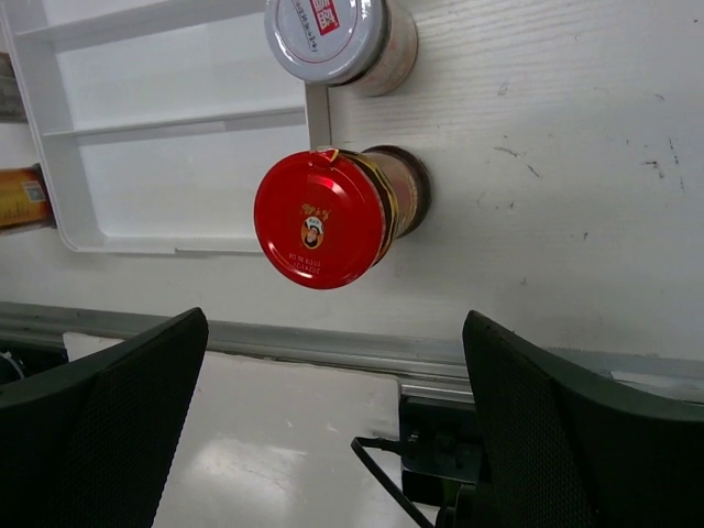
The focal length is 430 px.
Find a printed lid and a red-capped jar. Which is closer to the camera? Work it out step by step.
Printed lid: pixel (323, 41), depth ≈ 21.4 cm
Red-capped jar: pixel (333, 208), depth ≈ 19.0 cm
Comparison: 19.0 < 21.4
Closer: red-capped jar
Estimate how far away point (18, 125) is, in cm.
43.9
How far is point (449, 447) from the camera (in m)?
0.362
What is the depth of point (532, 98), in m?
0.271
